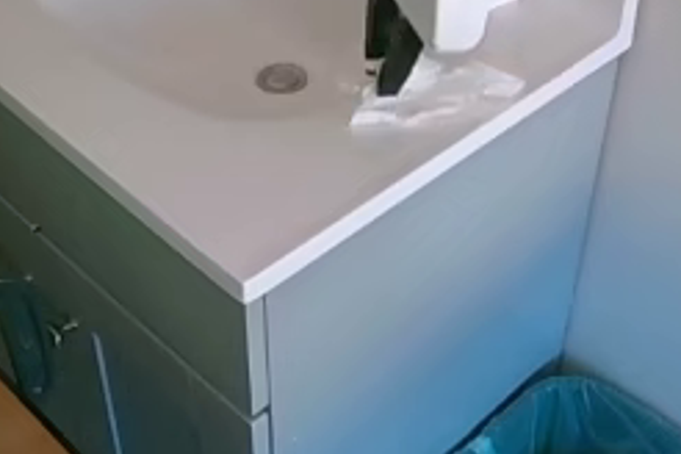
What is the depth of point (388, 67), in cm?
85.2
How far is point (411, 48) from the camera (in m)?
0.838
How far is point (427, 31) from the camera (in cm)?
76.2
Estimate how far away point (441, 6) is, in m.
0.742
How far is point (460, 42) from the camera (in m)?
0.764
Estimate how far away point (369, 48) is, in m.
0.893
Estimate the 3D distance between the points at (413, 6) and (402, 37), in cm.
4.8
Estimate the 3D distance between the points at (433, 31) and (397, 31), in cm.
8.3
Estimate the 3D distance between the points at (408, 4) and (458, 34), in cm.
5.3
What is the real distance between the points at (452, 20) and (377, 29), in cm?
14.4
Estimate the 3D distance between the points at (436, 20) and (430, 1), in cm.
1.4
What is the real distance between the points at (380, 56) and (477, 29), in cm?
15.7
